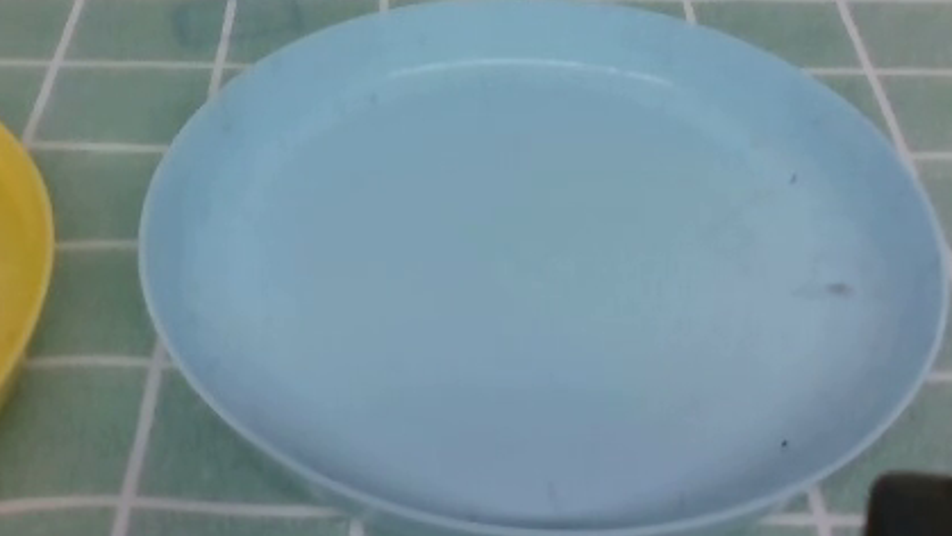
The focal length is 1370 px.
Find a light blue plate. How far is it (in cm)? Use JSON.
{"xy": [530, 271], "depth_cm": 34.0}
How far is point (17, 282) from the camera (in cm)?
32.8
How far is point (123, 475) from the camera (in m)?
0.295
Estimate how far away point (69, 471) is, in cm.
29.6
